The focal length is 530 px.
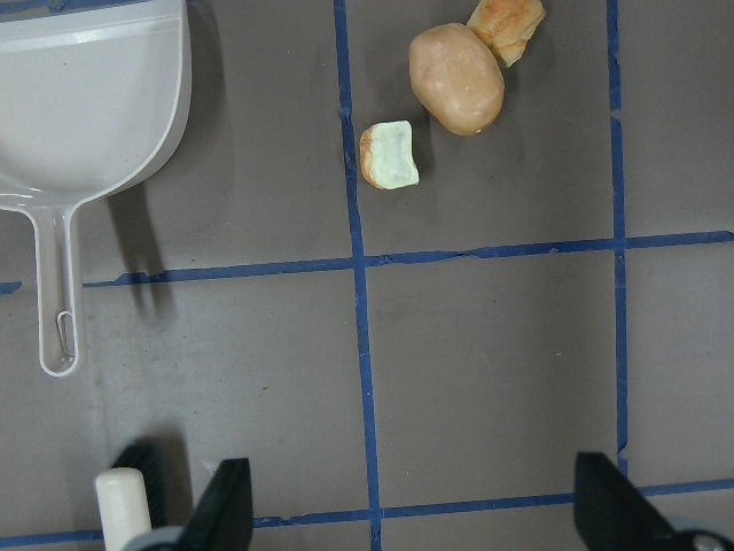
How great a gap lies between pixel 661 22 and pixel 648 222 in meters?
0.172

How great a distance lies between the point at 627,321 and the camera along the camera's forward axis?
0.489 metres

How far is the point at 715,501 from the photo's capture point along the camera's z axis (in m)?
0.510

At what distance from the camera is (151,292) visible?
1.563 feet

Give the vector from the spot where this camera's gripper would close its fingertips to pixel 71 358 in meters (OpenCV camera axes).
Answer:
(-0.232, 0.004, 0.233)

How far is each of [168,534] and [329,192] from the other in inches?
13.72

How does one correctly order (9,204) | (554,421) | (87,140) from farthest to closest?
(554,421)
(87,140)
(9,204)

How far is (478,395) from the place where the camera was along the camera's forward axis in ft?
1.618

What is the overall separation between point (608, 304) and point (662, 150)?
14.4 cm

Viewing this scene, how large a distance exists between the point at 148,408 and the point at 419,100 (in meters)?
0.368

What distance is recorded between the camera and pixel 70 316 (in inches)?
15.67

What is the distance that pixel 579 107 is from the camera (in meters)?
0.466

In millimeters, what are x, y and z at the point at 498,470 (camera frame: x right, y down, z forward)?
(121, 183, 501)

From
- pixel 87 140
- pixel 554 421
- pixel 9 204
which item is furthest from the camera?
pixel 554 421

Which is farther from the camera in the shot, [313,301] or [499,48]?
[313,301]

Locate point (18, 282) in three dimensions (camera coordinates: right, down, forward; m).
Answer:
(-0.312, 0.007, 0.473)

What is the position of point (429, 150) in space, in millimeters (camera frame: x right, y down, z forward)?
(53, -109, 468)

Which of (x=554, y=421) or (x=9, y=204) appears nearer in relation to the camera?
(x=9, y=204)

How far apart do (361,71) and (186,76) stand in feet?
0.478

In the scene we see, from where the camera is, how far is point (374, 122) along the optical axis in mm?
464

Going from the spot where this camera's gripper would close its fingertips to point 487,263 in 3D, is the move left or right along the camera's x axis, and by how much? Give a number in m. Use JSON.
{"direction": "right", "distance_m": 0.095}

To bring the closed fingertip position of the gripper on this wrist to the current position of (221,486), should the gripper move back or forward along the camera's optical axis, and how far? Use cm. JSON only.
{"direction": "back", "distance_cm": 3.3}

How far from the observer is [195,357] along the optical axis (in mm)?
483

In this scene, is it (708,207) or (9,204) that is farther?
(708,207)

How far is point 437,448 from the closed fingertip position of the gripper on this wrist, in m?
0.357

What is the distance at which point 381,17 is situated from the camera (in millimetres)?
454

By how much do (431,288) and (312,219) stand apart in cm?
12.3
